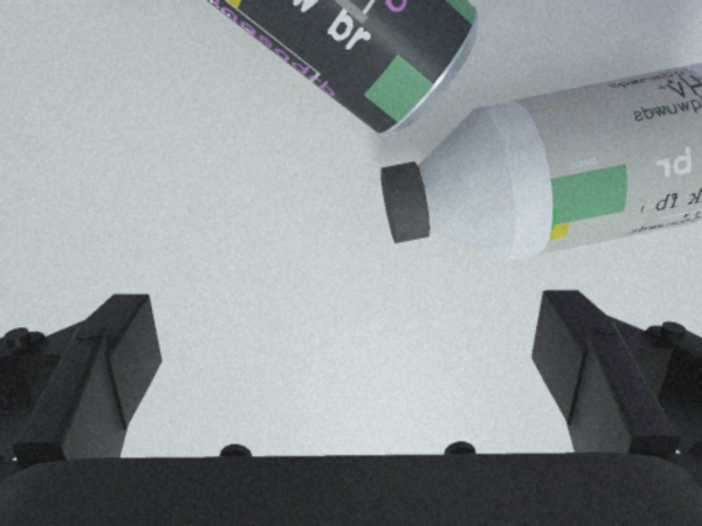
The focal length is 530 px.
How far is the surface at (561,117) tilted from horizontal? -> 57 degrees.
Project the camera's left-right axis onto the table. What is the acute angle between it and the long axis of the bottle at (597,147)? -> 10 degrees.
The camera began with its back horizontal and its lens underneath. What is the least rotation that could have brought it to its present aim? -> 25 degrees.
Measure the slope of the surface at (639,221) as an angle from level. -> 32 degrees.
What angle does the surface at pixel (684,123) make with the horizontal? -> 33 degrees.
